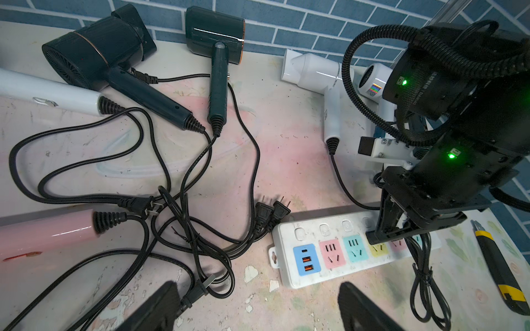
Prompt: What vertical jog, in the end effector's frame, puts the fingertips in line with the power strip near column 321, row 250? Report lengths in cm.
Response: Down by 11.2 centimeters.

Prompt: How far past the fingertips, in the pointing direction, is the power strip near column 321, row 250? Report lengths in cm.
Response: Approximately 12.5 centimeters.

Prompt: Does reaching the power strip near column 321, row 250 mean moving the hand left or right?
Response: Right.

